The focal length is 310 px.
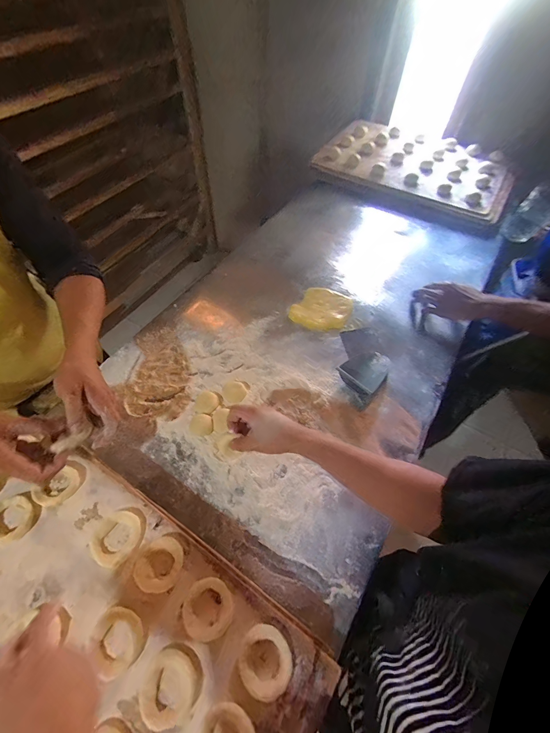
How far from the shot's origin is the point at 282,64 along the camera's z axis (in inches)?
44.98

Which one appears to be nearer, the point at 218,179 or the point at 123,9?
the point at 123,9

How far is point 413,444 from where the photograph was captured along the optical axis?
23.71 inches

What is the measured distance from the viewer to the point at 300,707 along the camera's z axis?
362 millimetres

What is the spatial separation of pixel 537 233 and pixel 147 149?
1920 millimetres

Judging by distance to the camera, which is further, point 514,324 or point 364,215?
point 364,215

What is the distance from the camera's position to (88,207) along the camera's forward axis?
76.58 inches

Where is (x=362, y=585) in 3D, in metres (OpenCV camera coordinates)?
(0.131, 0.327, 0.463)

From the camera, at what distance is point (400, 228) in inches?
41.28

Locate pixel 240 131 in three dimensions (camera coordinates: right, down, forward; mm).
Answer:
(-172, -1169, 1543)

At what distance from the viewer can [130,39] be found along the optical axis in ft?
4.483

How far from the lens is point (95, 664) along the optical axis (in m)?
0.368

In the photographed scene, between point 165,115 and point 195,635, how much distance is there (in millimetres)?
2090

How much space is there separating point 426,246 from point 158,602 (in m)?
1.065

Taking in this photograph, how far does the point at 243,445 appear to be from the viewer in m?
0.482

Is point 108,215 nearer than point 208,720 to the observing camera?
No

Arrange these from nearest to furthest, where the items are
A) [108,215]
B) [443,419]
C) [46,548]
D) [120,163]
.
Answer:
1. [46,548]
2. [443,419]
3. [120,163]
4. [108,215]

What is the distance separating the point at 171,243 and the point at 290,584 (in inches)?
91.22

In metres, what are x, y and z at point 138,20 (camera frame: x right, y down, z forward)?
(-0.573, -1.457, 1.307)

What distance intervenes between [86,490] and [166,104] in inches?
73.84

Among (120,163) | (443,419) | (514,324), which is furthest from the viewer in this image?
(120,163)

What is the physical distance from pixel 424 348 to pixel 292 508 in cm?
46.1

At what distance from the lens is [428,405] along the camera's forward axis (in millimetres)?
631
